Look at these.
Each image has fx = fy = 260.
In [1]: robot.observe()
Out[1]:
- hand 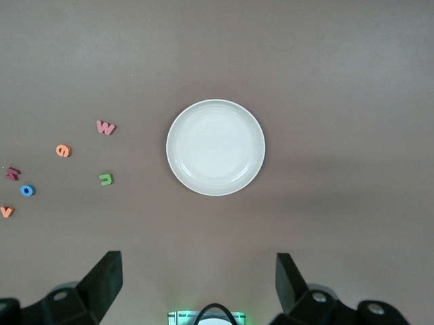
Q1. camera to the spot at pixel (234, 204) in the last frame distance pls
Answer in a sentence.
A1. The camera's distance to the spot at pixel (234, 204) in the last frame comes out to 583mm.

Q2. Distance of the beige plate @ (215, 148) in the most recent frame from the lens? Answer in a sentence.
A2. In camera coordinates, the beige plate @ (215, 148) in the most recent frame has a depth of 546mm.

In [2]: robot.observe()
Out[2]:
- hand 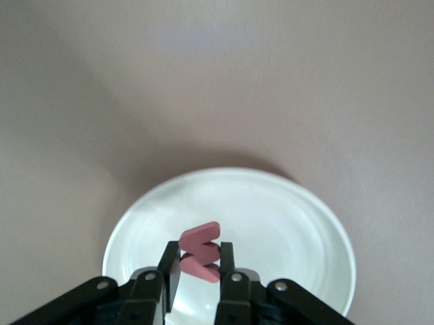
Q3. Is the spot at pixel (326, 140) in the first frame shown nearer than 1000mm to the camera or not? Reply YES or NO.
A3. YES.

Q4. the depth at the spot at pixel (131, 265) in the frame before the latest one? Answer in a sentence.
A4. From where the picture was taken, the spot at pixel (131, 265) in the frame before the latest one is about 620mm away.

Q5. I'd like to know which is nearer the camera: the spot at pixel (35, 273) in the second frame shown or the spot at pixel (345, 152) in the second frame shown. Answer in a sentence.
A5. Of the spot at pixel (35, 273) in the second frame shown and the spot at pixel (345, 152) in the second frame shown, the shallower in depth is the spot at pixel (345, 152) in the second frame shown.

